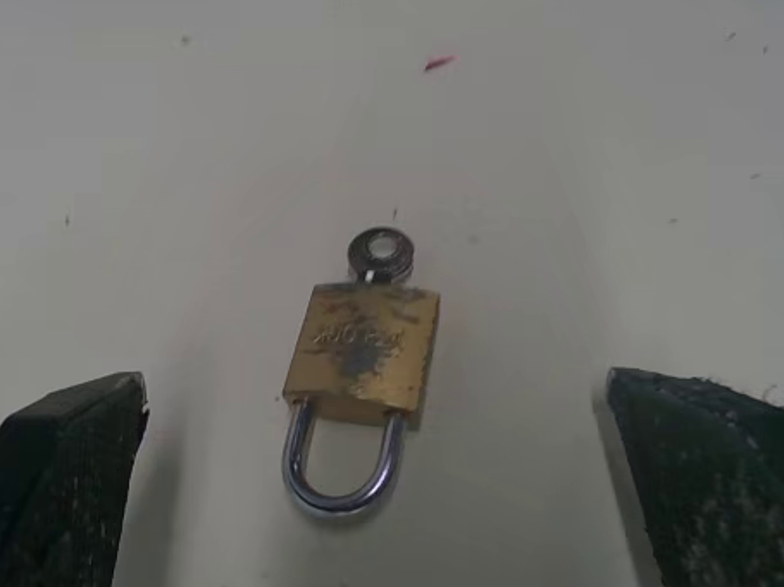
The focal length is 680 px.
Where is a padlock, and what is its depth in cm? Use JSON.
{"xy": [359, 369], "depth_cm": 11.0}
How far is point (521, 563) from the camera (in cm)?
10.0
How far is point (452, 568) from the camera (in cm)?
10.2
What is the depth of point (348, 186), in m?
0.146
